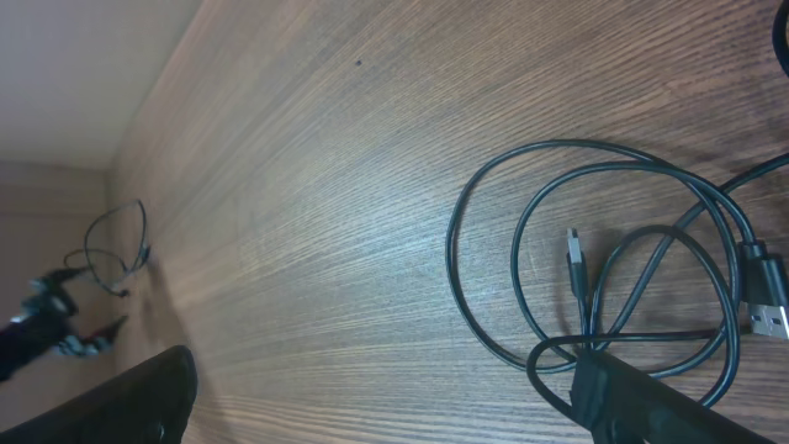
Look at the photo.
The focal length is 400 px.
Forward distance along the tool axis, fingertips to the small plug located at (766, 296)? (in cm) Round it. 4
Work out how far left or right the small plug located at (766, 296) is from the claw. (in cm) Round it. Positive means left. -13
